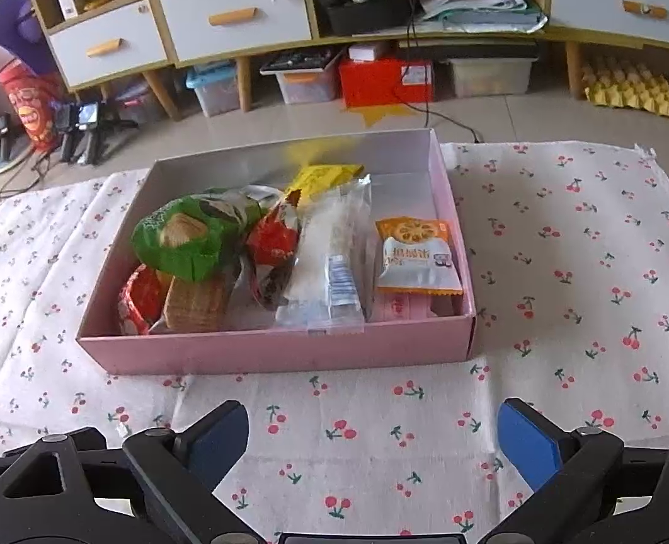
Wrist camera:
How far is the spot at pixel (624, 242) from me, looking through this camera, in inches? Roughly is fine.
roughly 12 in
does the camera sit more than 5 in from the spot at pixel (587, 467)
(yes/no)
no
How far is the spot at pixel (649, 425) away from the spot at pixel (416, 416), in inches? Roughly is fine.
roughly 6 in
